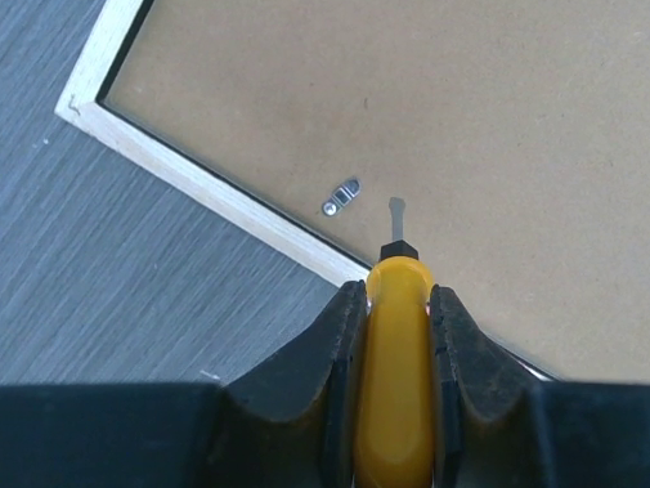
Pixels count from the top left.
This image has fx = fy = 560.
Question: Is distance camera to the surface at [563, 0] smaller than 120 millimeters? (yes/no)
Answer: no

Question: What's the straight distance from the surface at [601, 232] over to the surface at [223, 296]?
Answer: Roughly 190 millimeters.

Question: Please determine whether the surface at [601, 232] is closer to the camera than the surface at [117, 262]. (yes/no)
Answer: yes

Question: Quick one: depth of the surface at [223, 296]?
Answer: 297 millimeters or so.

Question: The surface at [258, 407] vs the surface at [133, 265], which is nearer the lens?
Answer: The surface at [258, 407], I think.

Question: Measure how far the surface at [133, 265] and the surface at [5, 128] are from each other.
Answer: roughly 94 millimeters

